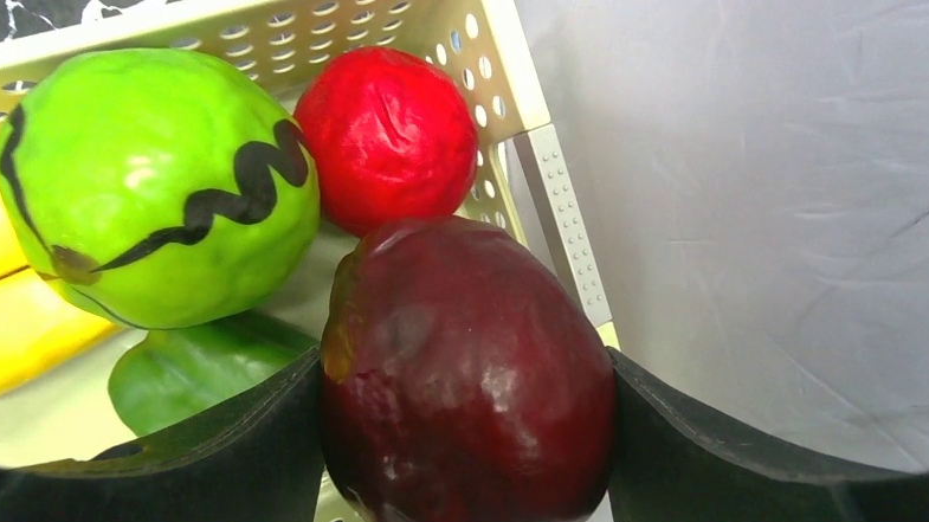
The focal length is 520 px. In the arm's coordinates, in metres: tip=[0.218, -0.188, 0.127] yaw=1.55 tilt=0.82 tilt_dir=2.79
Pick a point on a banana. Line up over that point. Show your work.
Banana: at (7, 326)
Going straight down, the gripper lands at: (466, 355)
Error right in the picture ~ -0.137 m
Error up in the picture ~ 0.006 m
Picture right, in the arm's axes = (cos(yaw), sin(yaw)) = (cos(1.55), sin(1.55)) = (0.021, 1.000)
Picture up, in the arm's axes = (-sin(yaw), cos(yaw)) = (-1.000, 0.021)
Move = error right * picture right + error up * picture up = -0.137 * (0.021, 1.000) + 0.006 * (-1.000, 0.021) = (-0.009, -0.137) m
Target = tip + move = (0.218, -0.188) + (-0.009, -0.137) = (0.209, -0.325) m
Length of the move = sqrt((-0.009)**2 + (-0.137)**2) = 0.137 m
Lined up to begin with (within 0.02 m)? 0.137 >= 0.02, so no
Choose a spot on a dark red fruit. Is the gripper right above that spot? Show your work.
Dark red fruit: at (468, 343)
Going straight down, the gripper lands at: (466, 355)
Error right in the picture ~ -0.015 m
Error up in the picture ~ 0.014 m
Picture right, in the arm's axes = (cos(yaw), sin(yaw)) = (cos(1.55), sin(1.55)) = (0.021, 1.000)
Picture up, in the arm's axes = (-sin(yaw), cos(yaw)) = (-1.000, 0.021)
Move = error right * picture right + error up * picture up = -0.015 * (0.021, 1.000) + 0.014 * (-1.000, 0.021) = (-0.014, -0.015) m
Target = tip + move = (0.218, -0.188) + (-0.014, -0.015) = (0.204, -0.203) m
Length of the move = sqrt((-0.014)**2 + (-0.015)**2) = 0.021 m
Lined up (within 0.02 m)? 0.021 >= 0.02, so no
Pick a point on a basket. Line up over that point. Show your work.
Basket: at (362, 26)
Going straight down, the gripper lands at: (466, 355)
Error right in the picture ~ -0.017 m
Error up in the picture ~ 0.112 m
Picture right, in the arm's axes = (cos(yaw), sin(yaw)) = (cos(1.55), sin(1.55)) = (0.021, 1.000)
Picture up, in the arm's axes = (-sin(yaw), cos(yaw)) = (-1.000, 0.021)
Move = error right * picture right + error up * picture up = -0.017 * (0.021, 1.000) + 0.112 * (-1.000, 0.021) = (-0.112, -0.015) m
Target = tip + move = (0.218, -0.188) + (-0.112, -0.015) = (0.106, -0.203) m
Length of the move = sqrt((-0.112)**2 + (-0.015)**2) = 0.113 m
Lined up to begin with (within 0.02 m)? 0.113 >= 0.02, so no
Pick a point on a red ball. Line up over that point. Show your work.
Red ball: at (386, 135)
Going straight down, the gripper lands at: (466, 355)
Error right in the picture ~ -0.014 m
Error up in the picture ~ 0.068 m
Picture right, in the arm's axes = (cos(yaw), sin(yaw)) = (cos(1.55), sin(1.55)) = (0.021, 1.000)
Picture up, in the arm's axes = (-sin(yaw), cos(yaw)) = (-1.000, 0.021)
Move = error right * picture right + error up * picture up = -0.014 * (0.021, 1.000) + 0.068 * (-1.000, 0.021) = (-0.068, -0.013) m
Target = tip + move = (0.218, -0.188) + (-0.068, -0.013) = (0.150, -0.201) m
Length of the move = sqrt((-0.068)**2 + (-0.013)**2) = 0.069 m
Lined up to begin with (within 0.02 m)? 0.069 >= 0.02, so no
